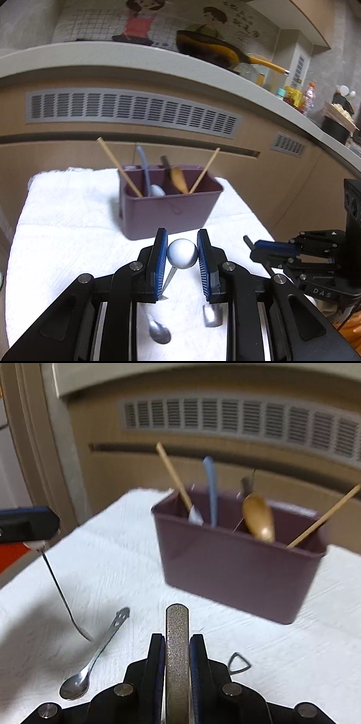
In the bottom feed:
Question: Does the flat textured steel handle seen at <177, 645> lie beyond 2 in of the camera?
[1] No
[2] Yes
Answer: 2

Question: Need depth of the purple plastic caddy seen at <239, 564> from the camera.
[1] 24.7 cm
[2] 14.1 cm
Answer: 1

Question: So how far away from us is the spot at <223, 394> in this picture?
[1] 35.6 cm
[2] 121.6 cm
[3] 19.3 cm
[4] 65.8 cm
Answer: 1

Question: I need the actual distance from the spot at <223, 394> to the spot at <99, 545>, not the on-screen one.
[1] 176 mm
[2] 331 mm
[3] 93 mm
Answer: 2

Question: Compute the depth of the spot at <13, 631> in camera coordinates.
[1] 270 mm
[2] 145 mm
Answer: 1

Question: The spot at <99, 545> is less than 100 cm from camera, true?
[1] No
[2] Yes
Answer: 2

